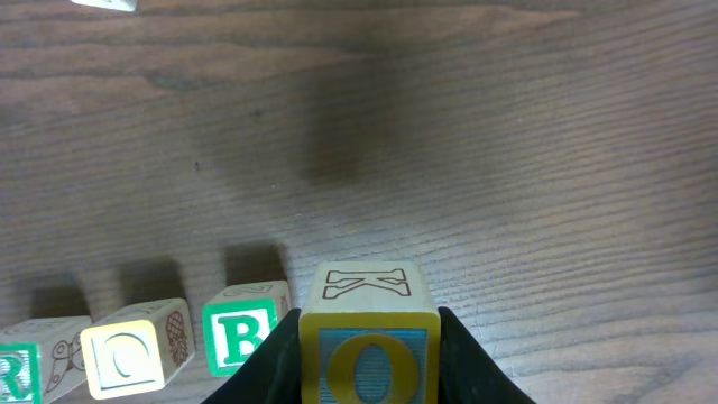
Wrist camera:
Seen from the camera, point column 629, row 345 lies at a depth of 7 inches.
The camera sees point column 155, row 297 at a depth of 7 inches.
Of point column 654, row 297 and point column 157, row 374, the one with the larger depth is point column 654, row 297.
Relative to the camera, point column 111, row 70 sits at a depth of 7 inches.
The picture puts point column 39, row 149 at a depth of 7 inches.
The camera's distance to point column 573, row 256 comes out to 7 inches.
